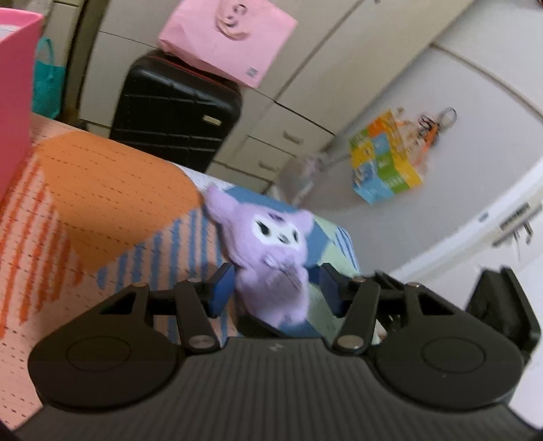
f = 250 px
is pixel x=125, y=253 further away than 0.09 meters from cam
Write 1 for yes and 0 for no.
1
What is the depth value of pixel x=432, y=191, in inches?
25.2 inches
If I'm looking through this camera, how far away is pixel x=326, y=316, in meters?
0.222 meters
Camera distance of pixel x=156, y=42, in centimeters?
60.8 centimeters
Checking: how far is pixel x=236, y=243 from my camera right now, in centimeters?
17.7 centimeters
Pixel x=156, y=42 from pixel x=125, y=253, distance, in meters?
0.772 meters
